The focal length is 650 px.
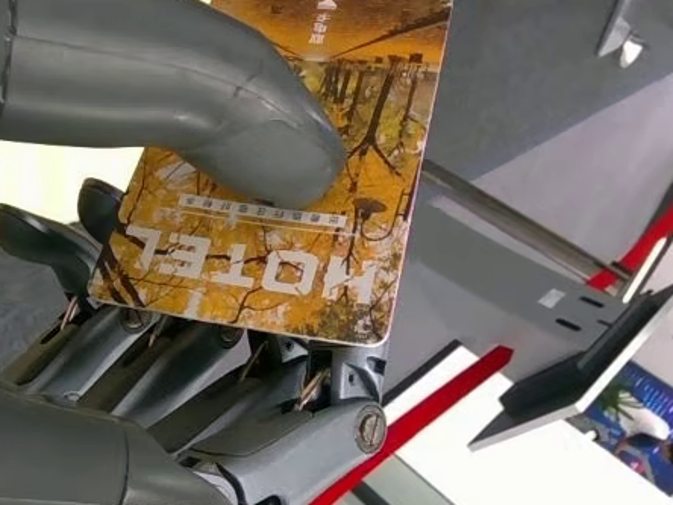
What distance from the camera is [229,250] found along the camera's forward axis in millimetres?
118

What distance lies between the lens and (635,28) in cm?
315.4

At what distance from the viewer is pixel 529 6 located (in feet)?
8.358

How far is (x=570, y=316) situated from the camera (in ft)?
4.156

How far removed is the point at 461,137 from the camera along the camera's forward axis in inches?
107.39

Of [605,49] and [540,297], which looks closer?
[540,297]

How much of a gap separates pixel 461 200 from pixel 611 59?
1.935 m

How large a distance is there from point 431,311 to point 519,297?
206 millimetres

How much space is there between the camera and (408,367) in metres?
3.616

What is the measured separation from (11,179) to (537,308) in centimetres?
107.3

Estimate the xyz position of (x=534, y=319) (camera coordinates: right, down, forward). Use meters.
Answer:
(0.382, 0.130, 1.261)

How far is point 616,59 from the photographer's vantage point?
11.419ft

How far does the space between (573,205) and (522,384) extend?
10.901 ft

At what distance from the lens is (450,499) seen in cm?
307.2

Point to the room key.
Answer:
(332, 243)

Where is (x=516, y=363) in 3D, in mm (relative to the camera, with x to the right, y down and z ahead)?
(364, 225, 1317)

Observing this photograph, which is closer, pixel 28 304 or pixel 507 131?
pixel 28 304

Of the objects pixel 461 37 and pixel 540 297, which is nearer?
pixel 540 297
